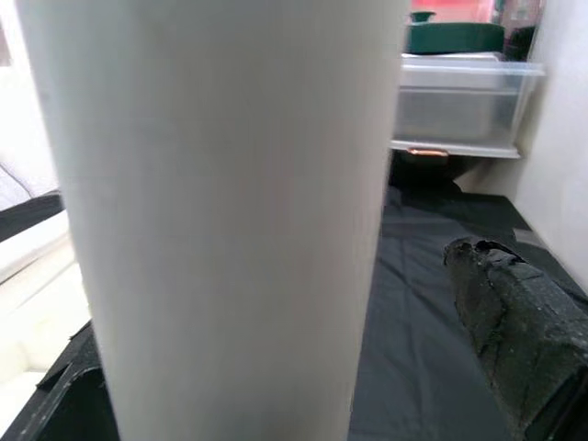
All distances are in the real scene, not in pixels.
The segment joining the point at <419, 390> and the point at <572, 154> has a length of 38.7 cm.
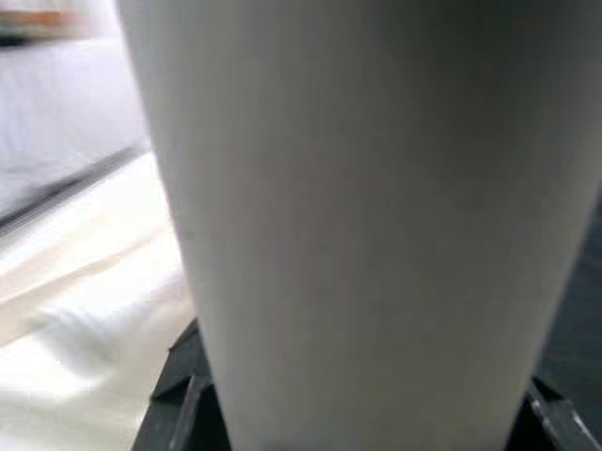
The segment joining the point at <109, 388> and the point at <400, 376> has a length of 21.8 cm.
